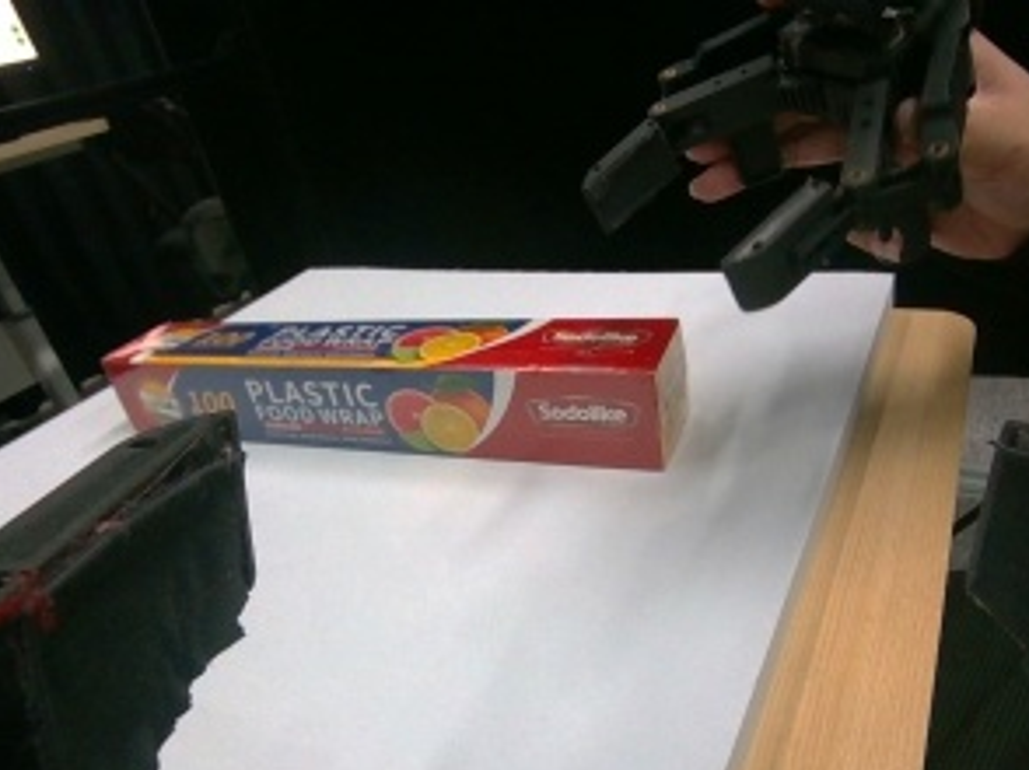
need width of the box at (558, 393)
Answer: Best guess: 6.7 cm.
